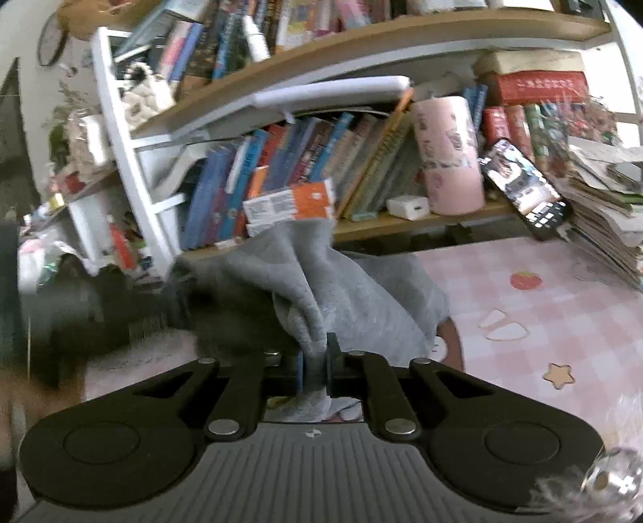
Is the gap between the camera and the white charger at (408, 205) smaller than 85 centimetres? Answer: yes
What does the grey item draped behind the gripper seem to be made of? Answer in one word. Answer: Fabric
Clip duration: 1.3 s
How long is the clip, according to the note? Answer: 1.3 s
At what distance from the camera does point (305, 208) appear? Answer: It's 46.9 centimetres away.
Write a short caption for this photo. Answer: Gripper facing grey cloth near bookshelves
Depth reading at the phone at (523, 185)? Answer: 34.2 centimetres from the camera.
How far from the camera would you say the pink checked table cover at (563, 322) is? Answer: 18.9 centimetres.
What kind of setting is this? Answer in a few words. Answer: A cluttered desk with bookshelves
